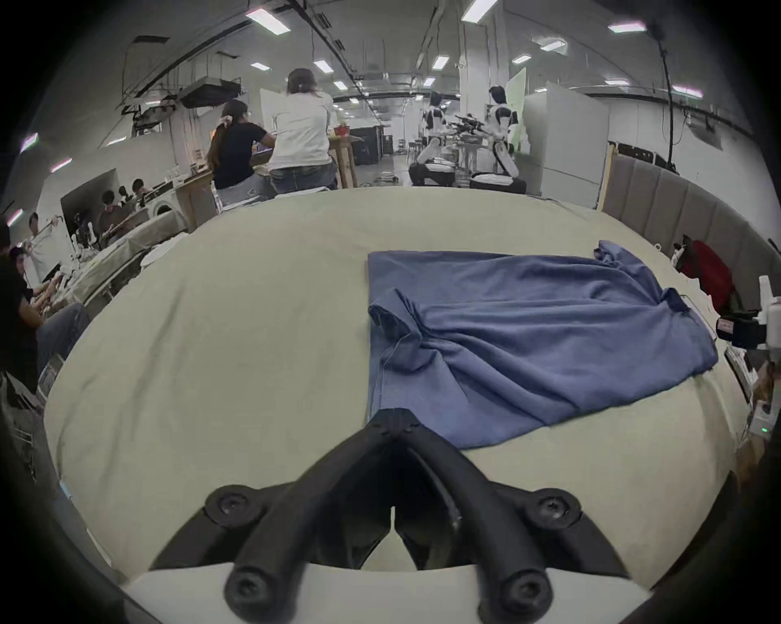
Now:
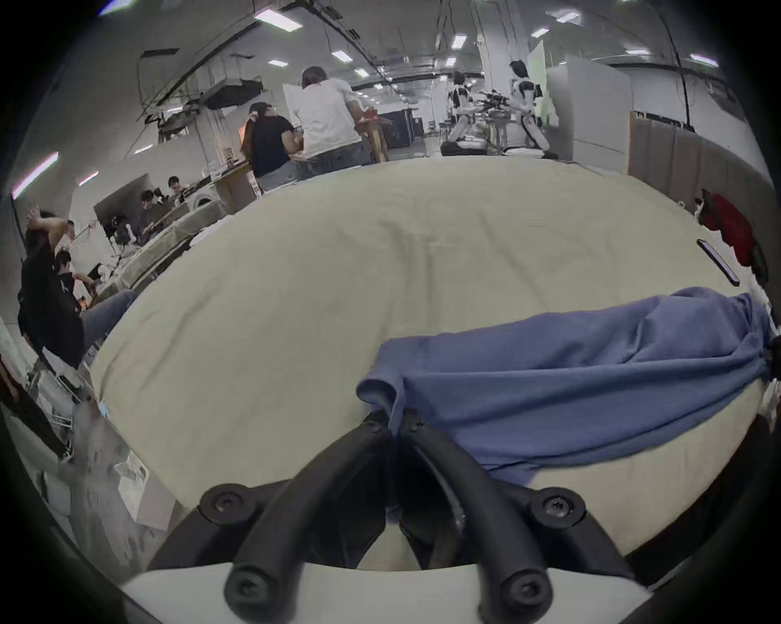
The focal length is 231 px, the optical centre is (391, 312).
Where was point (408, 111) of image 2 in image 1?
[379, 128]
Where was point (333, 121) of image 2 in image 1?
[308, 134]
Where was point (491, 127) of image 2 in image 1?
[460, 150]
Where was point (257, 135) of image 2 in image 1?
[226, 141]
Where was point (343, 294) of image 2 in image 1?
[302, 437]
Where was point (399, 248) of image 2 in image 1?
[368, 358]
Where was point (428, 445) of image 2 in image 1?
on the gripper
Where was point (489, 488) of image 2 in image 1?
on the gripper
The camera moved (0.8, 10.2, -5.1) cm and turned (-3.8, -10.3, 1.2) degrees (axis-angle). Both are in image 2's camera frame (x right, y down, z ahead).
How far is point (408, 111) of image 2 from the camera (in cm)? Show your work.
In image 1: (379, 128)
Lens distortion: too large to triangulate
Depth ~ 499.3 cm
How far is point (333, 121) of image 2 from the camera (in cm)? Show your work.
In image 1: (308, 134)
Lens distortion: too large to triangulate
Depth ~ 101.2 cm
